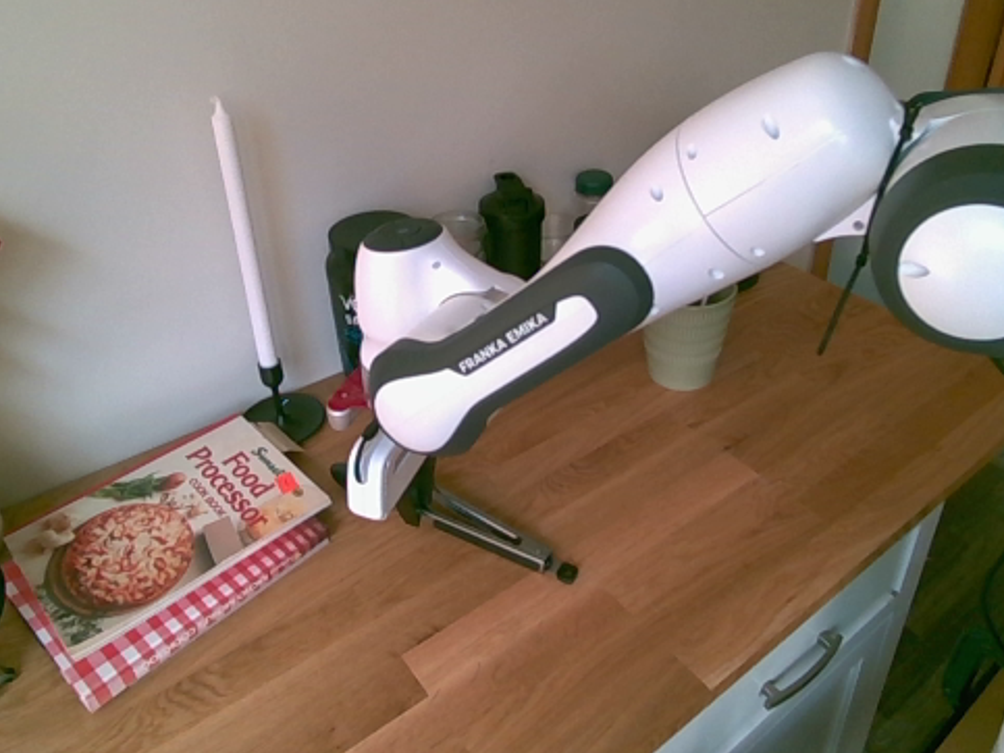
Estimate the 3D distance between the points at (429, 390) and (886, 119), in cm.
34.7
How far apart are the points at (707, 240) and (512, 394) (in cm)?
17.4
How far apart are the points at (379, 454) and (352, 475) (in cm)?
3.4
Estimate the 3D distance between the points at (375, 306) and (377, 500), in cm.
17.9
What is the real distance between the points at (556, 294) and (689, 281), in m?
0.085
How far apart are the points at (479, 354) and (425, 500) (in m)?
0.379
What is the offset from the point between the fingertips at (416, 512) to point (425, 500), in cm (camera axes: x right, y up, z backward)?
0.9, 1.3, -0.4
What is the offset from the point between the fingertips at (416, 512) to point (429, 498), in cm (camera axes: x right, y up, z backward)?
1.4, 1.6, 0.1
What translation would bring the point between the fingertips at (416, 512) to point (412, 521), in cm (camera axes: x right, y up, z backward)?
-0.1, -0.1, 2.7
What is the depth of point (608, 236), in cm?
53.0
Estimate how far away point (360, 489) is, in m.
0.746
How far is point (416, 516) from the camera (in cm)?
86.5
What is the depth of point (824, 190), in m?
0.473
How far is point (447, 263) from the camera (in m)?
0.689
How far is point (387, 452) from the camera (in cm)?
73.9
